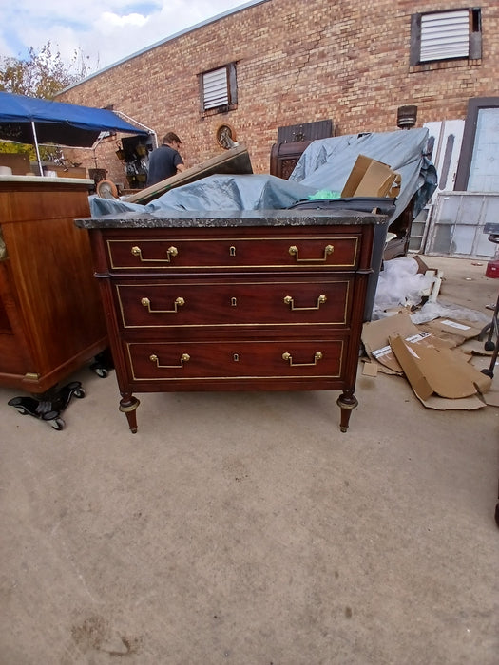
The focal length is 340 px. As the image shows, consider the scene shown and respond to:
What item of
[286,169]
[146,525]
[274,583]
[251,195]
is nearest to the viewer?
[274,583]

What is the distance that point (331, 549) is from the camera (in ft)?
3.82

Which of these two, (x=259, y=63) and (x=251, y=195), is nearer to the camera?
(x=251, y=195)

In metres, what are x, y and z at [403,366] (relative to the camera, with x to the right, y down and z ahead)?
(1.00, 0.22, 2.19)

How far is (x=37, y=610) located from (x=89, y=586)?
5.7 inches

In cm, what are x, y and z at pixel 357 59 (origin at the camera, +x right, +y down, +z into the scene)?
(192, -485, 601)

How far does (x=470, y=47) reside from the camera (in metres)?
5.27

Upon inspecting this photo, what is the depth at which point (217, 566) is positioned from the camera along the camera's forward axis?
112 cm

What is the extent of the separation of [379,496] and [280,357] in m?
0.69

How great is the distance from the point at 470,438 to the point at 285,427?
2.96ft

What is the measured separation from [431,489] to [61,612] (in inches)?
54.0

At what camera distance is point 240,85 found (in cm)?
745

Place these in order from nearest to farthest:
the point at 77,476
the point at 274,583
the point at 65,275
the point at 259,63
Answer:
the point at 274,583 < the point at 77,476 < the point at 65,275 < the point at 259,63

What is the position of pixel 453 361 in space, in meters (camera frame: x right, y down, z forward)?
(1.28, 0.18, 2.12)

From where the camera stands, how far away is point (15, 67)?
1366 centimetres

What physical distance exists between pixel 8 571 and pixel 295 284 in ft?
4.72

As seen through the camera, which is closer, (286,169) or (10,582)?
(10,582)

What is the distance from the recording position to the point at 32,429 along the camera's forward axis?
1.79 metres

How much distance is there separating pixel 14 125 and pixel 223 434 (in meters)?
9.18

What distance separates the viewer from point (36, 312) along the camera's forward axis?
173 cm

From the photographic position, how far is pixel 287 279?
143 cm

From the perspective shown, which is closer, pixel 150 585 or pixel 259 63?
pixel 150 585

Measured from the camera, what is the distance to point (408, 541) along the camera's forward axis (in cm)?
118
